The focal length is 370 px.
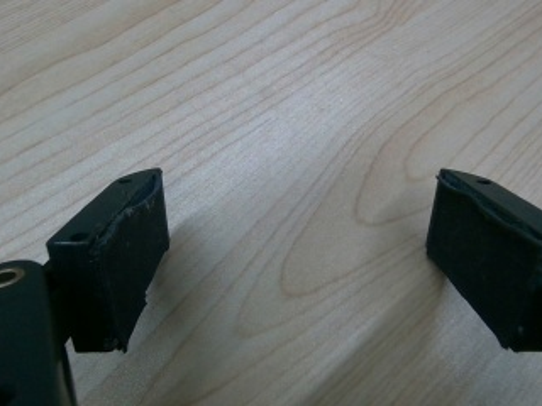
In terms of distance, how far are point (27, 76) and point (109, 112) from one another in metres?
0.036

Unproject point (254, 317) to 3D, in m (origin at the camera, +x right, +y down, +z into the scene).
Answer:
(-0.004, 0.030, 0.096)

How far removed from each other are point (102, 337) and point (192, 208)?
47 millimetres

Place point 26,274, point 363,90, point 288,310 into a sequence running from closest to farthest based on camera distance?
point 26,274
point 288,310
point 363,90

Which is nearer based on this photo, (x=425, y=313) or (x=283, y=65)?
(x=425, y=313)

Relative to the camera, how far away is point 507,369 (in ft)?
0.300

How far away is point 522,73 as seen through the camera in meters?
0.128

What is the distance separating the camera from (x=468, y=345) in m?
0.094

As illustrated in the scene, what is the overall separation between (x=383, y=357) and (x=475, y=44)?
0.380 feet

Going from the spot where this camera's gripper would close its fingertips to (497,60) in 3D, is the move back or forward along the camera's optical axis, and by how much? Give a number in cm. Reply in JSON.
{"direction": "forward", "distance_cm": 1.8}

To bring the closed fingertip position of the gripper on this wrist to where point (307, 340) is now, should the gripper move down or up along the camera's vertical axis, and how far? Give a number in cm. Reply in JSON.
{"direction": "down", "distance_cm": 2.9}

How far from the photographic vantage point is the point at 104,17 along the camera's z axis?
0.141m

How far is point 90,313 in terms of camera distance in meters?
0.066

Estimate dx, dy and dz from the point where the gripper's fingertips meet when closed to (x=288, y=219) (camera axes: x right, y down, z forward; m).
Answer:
(-0.006, -0.002, -0.007)

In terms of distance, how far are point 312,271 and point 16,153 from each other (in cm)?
9.9

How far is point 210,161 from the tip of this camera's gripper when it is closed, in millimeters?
35

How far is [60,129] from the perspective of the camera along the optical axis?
0.389ft

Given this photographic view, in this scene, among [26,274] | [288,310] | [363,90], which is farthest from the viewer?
[363,90]

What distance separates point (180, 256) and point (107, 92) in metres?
0.065

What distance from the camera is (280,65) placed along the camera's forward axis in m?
0.129

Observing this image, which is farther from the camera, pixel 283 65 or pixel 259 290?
pixel 283 65

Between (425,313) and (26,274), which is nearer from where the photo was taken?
(26,274)

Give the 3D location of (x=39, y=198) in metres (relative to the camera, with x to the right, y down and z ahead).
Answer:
(-0.068, -0.001, 0.107)

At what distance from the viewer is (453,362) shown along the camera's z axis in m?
0.092

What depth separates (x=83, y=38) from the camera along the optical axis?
0.137 m

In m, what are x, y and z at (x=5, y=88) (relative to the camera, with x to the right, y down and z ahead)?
(-0.092, -0.040, 0.126)
